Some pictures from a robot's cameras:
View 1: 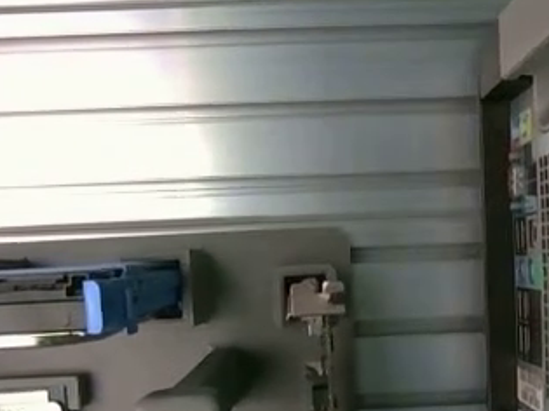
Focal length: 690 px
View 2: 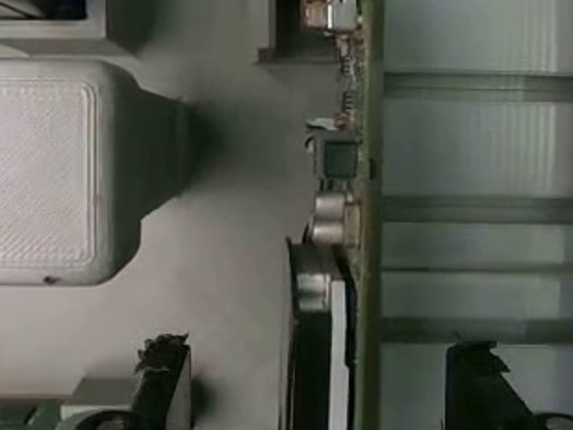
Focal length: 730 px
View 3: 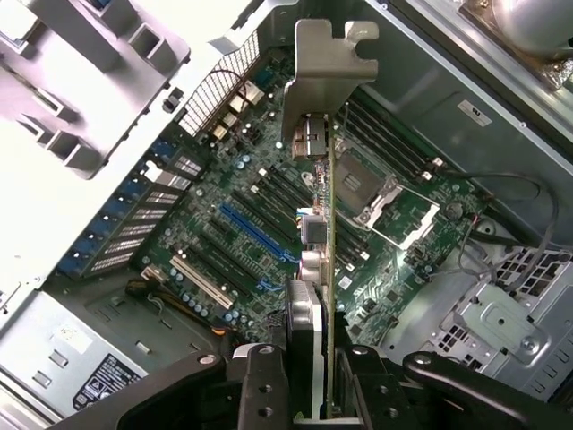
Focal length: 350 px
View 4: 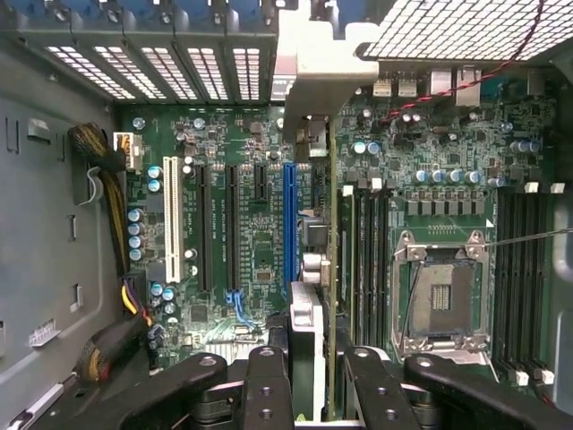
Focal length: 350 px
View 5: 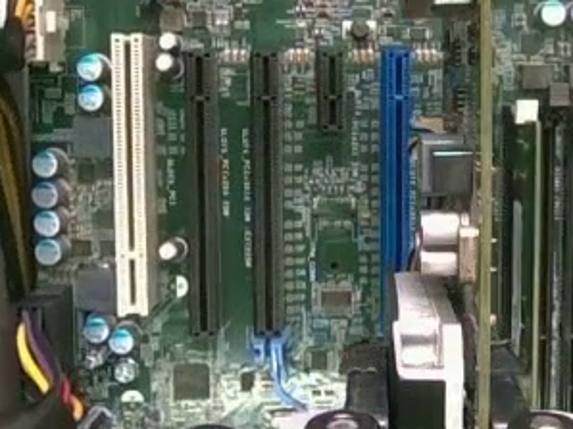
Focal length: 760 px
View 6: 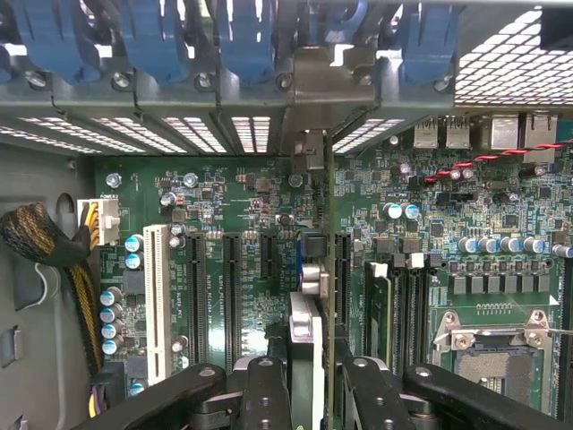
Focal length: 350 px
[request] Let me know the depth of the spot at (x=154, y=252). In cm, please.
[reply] 18.7 centimeters
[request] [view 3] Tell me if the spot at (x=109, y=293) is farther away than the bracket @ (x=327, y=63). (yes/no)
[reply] yes
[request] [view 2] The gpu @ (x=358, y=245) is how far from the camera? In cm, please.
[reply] 15.3 centimeters
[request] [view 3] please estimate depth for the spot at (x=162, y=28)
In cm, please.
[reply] 42.3 centimeters
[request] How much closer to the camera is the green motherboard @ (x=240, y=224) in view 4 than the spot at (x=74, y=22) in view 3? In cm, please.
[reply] 7.8 centimeters
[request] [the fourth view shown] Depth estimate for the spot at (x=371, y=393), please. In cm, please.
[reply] 8.4 centimeters
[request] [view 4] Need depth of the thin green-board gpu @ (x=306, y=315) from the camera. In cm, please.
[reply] 12.8 centimeters
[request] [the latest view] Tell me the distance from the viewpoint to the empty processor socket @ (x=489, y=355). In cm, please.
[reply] 21.1 centimeters
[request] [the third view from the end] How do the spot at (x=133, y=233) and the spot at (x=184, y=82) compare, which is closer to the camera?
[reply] the spot at (x=184, y=82)
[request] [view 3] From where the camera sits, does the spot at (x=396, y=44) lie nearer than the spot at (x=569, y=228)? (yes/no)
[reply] yes
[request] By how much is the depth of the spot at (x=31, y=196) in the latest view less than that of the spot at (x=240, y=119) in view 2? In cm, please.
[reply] 7.7 centimeters
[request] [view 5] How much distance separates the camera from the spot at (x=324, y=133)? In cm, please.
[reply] 24.2 centimeters
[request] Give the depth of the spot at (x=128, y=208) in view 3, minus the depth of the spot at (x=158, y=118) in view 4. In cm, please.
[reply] 5.4 centimeters
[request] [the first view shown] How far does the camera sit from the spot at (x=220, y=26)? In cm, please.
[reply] 38.0 centimeters
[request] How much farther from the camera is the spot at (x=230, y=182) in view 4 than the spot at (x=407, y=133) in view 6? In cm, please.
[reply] 5.8 centimeters
